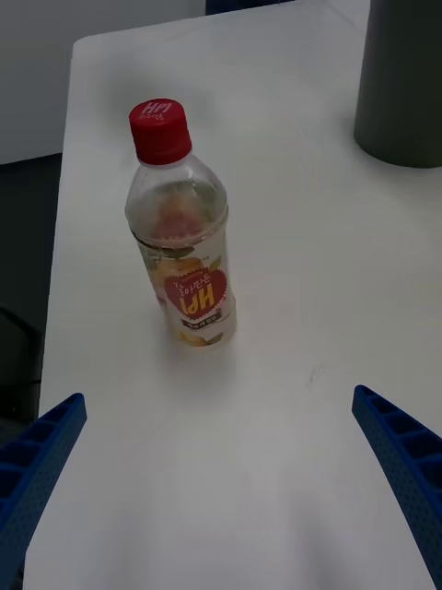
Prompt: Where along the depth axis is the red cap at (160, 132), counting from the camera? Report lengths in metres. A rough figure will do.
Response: Approximately 0.18 metres.

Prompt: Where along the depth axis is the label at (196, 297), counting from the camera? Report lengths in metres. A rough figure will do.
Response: Approximately 0.27 metres.

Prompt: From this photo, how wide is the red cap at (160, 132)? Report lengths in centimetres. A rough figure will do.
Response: 3 centimetres

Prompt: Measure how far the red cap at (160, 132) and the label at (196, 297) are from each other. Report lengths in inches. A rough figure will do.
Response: That's roughly 5 inches.

